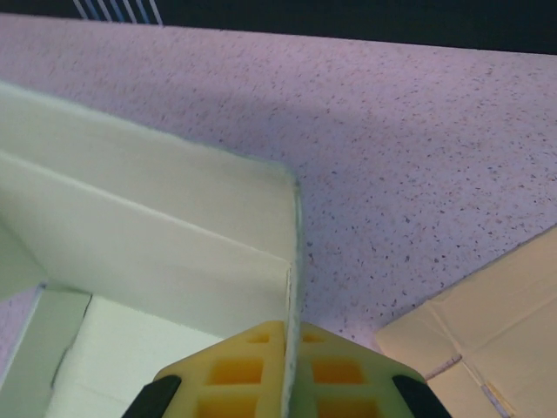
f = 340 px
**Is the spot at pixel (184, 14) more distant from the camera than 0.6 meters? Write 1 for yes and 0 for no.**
0

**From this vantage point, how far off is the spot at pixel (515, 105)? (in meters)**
0.309

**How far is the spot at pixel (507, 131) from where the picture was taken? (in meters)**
0.296

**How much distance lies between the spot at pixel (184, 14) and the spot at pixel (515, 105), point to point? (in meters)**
0.371

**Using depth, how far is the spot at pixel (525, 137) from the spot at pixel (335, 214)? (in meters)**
0.182

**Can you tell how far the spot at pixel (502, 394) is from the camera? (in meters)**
0.200

